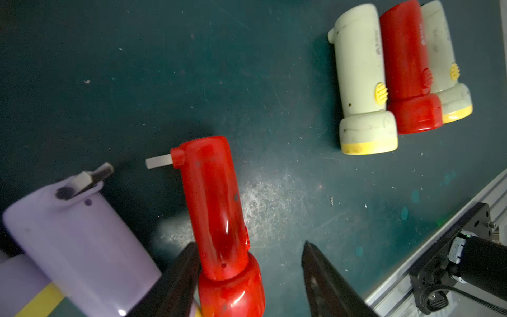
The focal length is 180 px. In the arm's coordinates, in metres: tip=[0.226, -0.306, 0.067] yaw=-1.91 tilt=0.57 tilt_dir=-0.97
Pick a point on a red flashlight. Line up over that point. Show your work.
Red flashlight: at (216, 208)
Spot straight below the gripper: (243, 241)
Offset right in the image ≈ -0.016 m
Offset up in the image ≈ 0.021 m
Image right, in the arm's axes = (cos(yaw), sin(yaw)) = (cos(-1.91), sin(-1.91)) = (-0.333, -0.943)
Image up, in the arm's axes = (-sin(yaw), cos(yaw)) = (0.943, -0.333)
Move = offset right * image right + offset up * image up = -0.016 * (-0.333, -0.943) + 0.021 * (0.943, -0.333) = (0.025, 0.008) m
New position = tip + move = (0.226, -0.306) + (0.025, 0.008) = (0.251, -0.298) m
Distance to move = sqrt(0.025^2 + 0.008^2) = 0.026 m
Lined up to begin with (within 0.02 m)? 0.026 >= 0.02, so no
